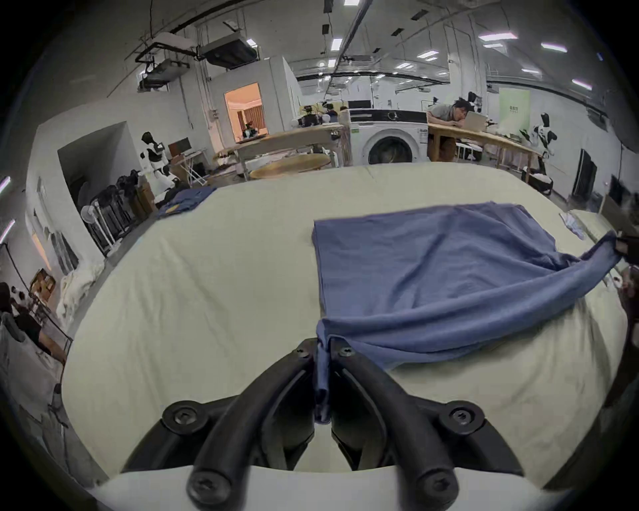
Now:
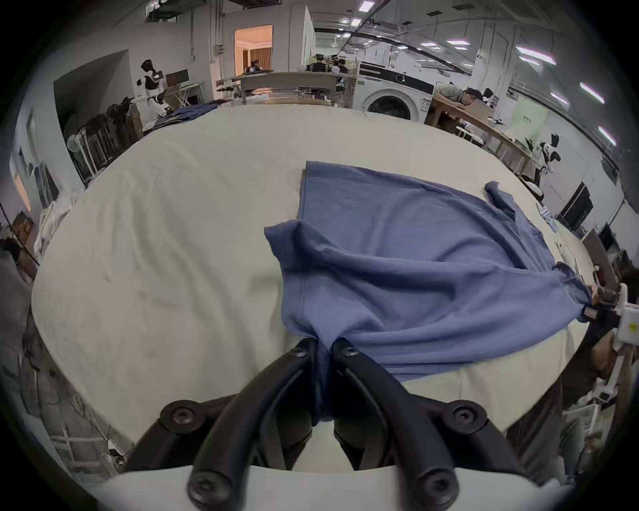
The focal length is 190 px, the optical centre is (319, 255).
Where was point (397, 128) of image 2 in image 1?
[407, 183]
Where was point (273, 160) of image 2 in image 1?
[280, 294]
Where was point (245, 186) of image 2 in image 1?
[255, 346]
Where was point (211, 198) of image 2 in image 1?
[221, 364]
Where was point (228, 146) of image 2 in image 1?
[228, 266]
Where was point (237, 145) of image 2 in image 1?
[237, 264]
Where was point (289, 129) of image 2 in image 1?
[291, 226]
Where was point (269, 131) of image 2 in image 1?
[270, 231]
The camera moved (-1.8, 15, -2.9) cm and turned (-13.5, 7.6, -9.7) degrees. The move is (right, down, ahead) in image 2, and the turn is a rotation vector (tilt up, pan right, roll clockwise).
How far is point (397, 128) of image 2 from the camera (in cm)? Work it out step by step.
Same point in image 1: (407, 183)
Lens distortion: too large to triangulate
Estimated depth: about 58.4 cm
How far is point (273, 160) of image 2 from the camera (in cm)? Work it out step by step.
Same point in image 1: (280, 294)
Lens distortion: too large to triangulate
Estimated depth: about 30.7 cm
